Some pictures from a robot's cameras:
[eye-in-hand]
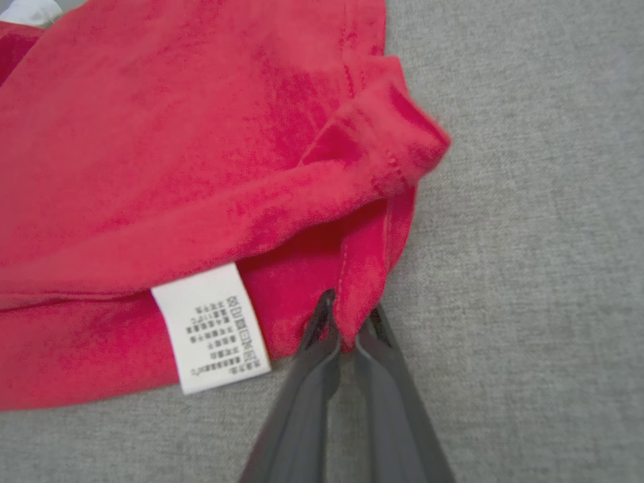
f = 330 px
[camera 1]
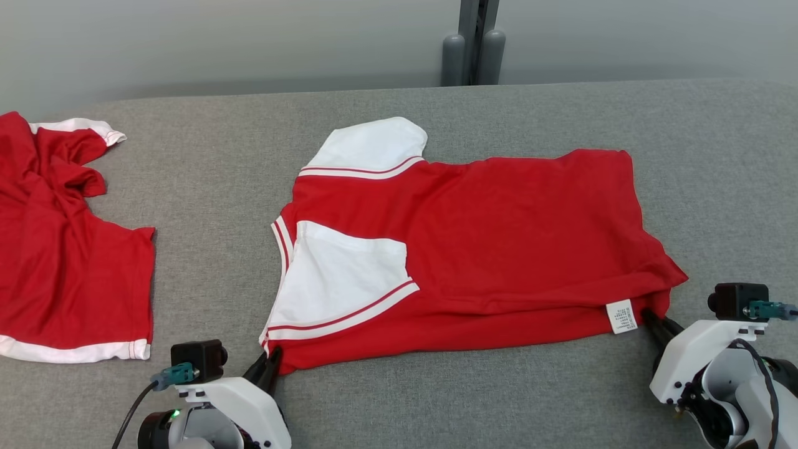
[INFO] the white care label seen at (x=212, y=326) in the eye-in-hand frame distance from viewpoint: 0.088 meters.
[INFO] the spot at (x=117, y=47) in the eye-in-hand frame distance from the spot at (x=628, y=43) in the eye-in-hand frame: 0.223 meters.
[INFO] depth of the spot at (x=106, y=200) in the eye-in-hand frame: 0.131 meters.
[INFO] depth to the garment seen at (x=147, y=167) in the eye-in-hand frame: 0.133 meters.
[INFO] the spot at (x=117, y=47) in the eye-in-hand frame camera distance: 0.169 meters.
